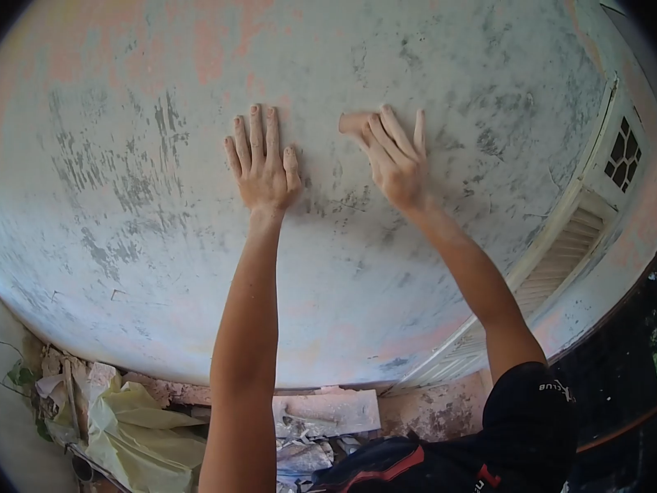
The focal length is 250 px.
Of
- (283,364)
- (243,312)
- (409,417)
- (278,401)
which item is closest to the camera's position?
(243,312)

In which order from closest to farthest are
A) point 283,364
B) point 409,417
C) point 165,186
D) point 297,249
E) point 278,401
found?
point 165,186, point 297,249, point 283,364, point 278,401, point 409,417

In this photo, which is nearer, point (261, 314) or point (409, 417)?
point (261, 314)

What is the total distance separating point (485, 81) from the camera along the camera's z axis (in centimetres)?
28.6

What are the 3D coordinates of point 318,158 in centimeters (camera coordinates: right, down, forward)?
(-1.5, -13.6, 37.4)

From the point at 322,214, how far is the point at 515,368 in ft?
1.29

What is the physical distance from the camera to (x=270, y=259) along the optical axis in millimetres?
343

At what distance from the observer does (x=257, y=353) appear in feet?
0.82

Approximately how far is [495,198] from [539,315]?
3.968ft

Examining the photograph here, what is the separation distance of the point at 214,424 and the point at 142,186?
1.273 feet

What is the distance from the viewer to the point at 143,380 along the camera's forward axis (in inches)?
43.36

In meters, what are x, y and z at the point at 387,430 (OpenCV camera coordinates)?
(0.450, 1.379, 1.491)

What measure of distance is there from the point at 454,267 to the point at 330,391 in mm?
1181

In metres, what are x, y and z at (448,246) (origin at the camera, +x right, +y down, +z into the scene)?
(0.186, -0.002, 0.361)

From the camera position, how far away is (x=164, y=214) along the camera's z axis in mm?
396

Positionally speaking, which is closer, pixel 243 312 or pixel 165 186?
pixel 243 312

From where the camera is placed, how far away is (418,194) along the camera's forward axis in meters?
0.35

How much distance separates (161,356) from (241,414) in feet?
3.32

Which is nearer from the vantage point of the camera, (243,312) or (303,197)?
(243,312)

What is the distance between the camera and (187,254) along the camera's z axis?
475 millimetres

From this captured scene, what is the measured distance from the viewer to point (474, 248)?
35.4cm

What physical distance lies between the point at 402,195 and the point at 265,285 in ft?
0.75

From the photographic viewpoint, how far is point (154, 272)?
0.50m
